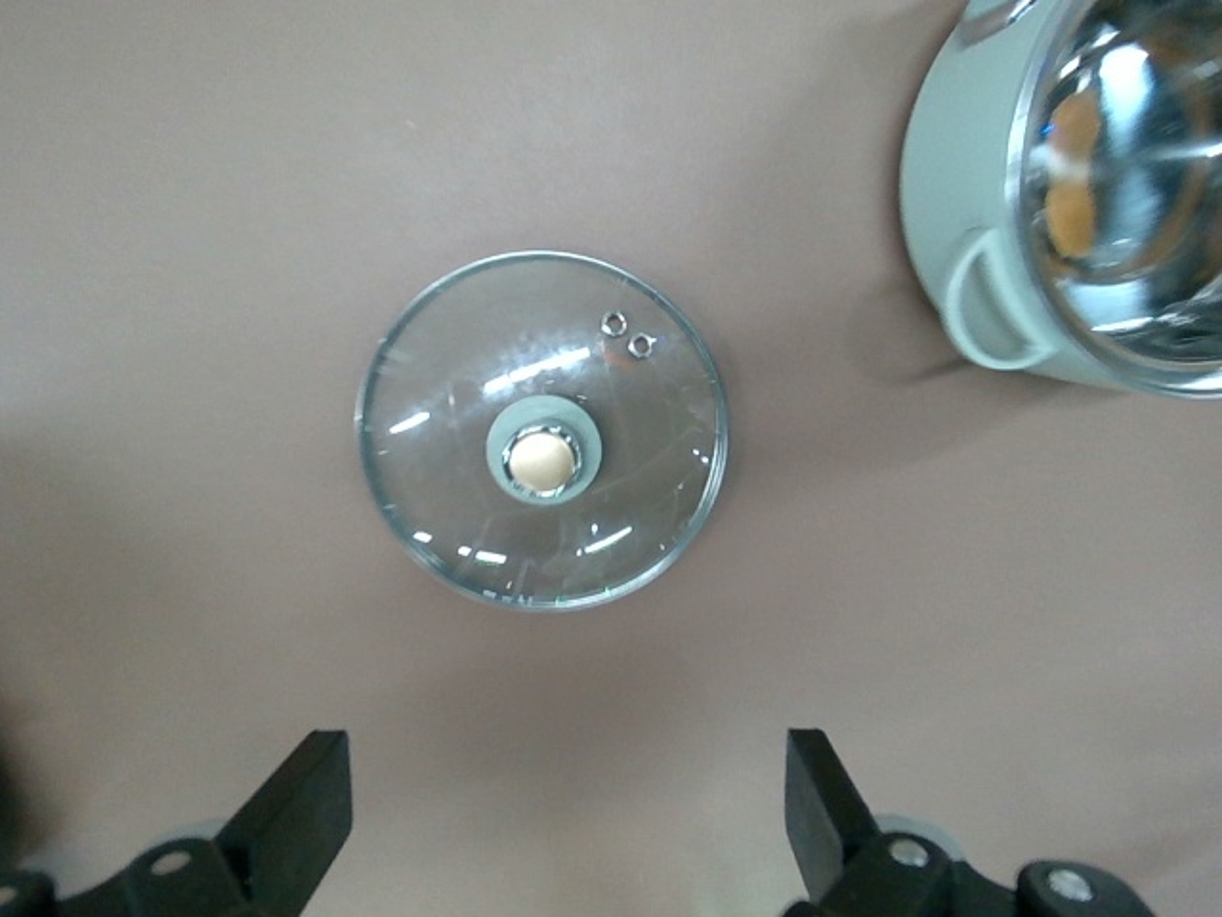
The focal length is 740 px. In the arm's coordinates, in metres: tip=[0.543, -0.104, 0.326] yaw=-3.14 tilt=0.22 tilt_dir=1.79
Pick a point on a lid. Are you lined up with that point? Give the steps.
Lid: at (541, 409)
Where the gripper would land: (575, 419)
Gap right in the picture ≈ -0.021 m
Gap up in the picture ≈ 0.006 m
Picture right, in the arm's axes = (cos(yaw), sin(yaw)) = (cos(-3.14), sin(-3.14)) = (-1.000, -0.002)
Picture up, in the arm's axes = (-sin(yaw), cos(yaw)) = (0.002, -1.000)
Move = gap right · picture right + gap up · picture up = -0.021 · (-1.000, -0.002) + 0.006 · (0.002, -1.000) = (0.021, -0.006) m
Target = tip + move = (0.543, -0.104) + (0.021, -0.006) = (0.564, -0.110) m
Distance to move = √(0.021² + (-0.006)²) = 0.022 m
Lined up (within 0.02 m)? 0.022 ≥ 0.02, so no
